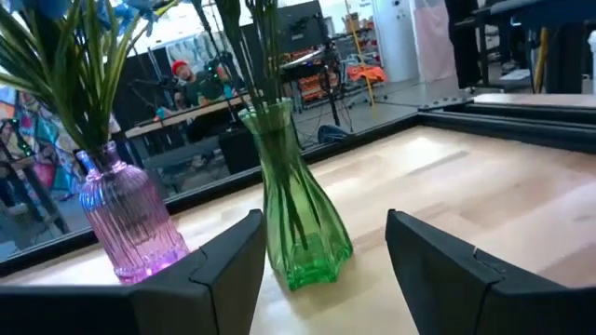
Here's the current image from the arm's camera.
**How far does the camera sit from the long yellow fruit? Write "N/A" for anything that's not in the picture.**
N/A

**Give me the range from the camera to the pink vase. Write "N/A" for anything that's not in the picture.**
It's about 25.7 centimetres away.

